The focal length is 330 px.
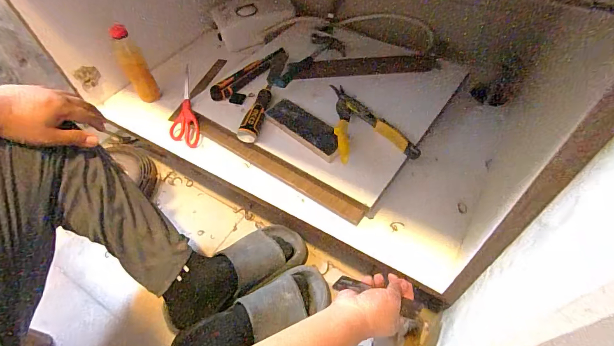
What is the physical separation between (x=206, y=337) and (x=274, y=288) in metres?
0.128

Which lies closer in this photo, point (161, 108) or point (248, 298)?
point (248, 298)

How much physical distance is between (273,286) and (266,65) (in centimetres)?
49.6

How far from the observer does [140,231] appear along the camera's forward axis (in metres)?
0.536

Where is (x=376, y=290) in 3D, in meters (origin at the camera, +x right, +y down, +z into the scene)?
(0.099, 0.166, 0.466)

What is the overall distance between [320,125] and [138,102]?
19.46 inches

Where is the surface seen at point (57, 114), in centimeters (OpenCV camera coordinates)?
(-36.4, -8.6, 48.1)

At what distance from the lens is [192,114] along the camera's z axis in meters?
0.712

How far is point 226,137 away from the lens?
0.694 metres

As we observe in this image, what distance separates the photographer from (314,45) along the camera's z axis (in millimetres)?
873

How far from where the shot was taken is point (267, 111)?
0.664 metres

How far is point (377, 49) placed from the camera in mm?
798

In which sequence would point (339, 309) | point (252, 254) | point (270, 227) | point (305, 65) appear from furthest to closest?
point (305, 65)
point (270, 227)
point (252, 254)
point (339, 309)

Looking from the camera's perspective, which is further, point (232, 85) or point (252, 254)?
point (232, 85)

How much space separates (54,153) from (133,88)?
477 millimetres

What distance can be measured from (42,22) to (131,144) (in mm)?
331

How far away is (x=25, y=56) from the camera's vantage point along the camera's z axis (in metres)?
0.914

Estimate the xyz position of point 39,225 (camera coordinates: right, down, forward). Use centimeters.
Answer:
(-38.0, 7.5, 46.7)

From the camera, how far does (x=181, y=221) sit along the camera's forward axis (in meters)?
0.754

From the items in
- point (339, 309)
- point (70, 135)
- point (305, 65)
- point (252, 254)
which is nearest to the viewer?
point (339, 309)

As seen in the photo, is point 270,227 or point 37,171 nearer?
point 37,171

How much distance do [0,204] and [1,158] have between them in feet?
0.204

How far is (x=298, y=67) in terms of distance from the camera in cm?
77.1
